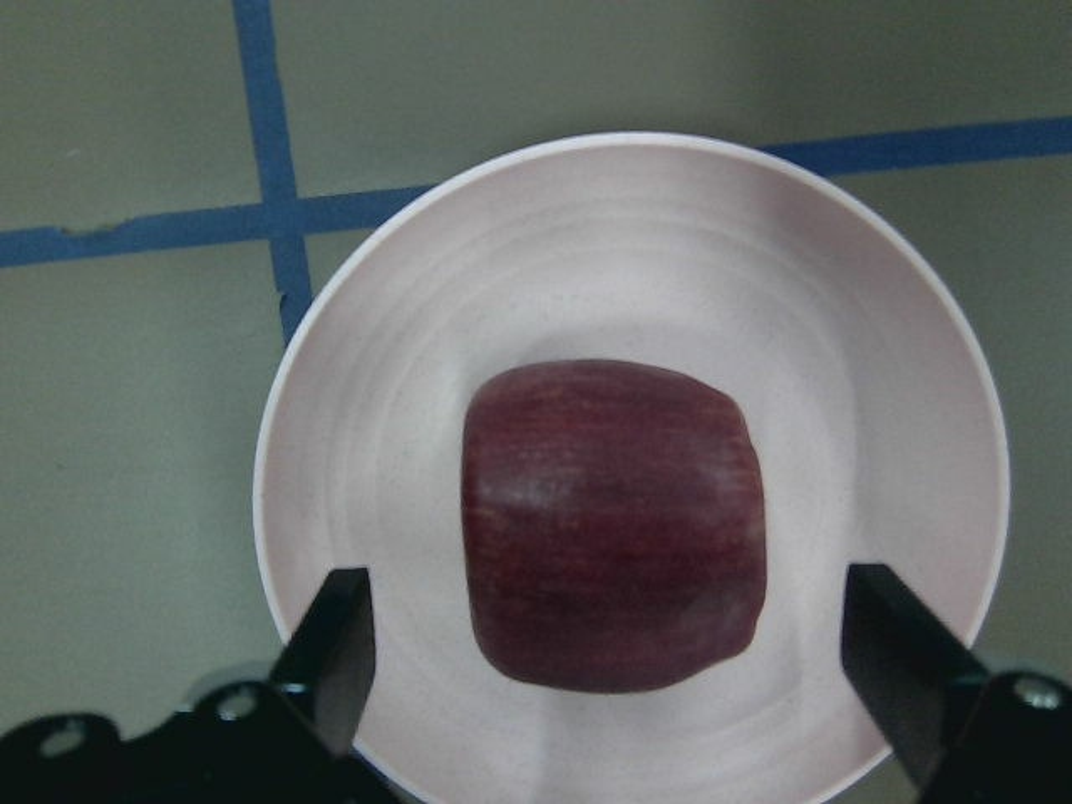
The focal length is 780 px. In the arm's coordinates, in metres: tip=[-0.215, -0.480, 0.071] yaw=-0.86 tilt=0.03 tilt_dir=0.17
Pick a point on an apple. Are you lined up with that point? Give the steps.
Apple: at (615, 536)
Going straight down, the gripper lands at: (606, 589)
Gap right in the picture ≈ 0.001 m
Gap up in the picture ≈ 0.014 m
Picture right, in the arm's axes = (cos(yaw), sin(yaw)) = (cos(-0.86), sin(-0.86)) = (0.652, -0.758)
Picture up, in the arm's axes = (-sin(yaw), cos(yaw)) = (0.758, 0.652)
Move = gap right × picture right + gap up × picture up = 0.001 × (0.652, -0.758) + 0.014 × (0.758, 0.652) = (0.011, 0.008) m
Target = tip + move = (-0.215, -0.480) + (0.011, 0.008) = (-0.204, -0.472) m
Distance to move = √(0.011² + 0.008²) = 0.014 m
Lined up (within 0.02 m)? 0.014 < 0.02, so yes
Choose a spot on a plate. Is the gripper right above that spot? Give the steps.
Plate: at (700, 258)
Going straight down, the gripper lands at: (606, 589)
Gap right in the picture ≈ 0.029 m
Gap up in the picture ≈ 0.066 m
Picture right, in the arm's axes = (cos(yaw), sin(yaw)) = (cos(-0.86), sin(-0.86)) = (0.652, -0.758)
Picture up, in the arm's axes = (-sin(yaw), cos(yaw)) = (0.758, 0.652)
Move = gap right × picture right + gap up × picture up = 0.029 × (0.652, -0.758) + 0.066 × (0.758, 0.652) = (0.069, 0.021) m
Target = tip + move = (-0.215, -0.480) + (0.069, 0.021) = (-0.146, -0.459) m
Distance to move = √(0.069² + 0.021²) = 0.072 m
Lined up (within 0.02 m)? 0.072 ≥ 0.02, so no
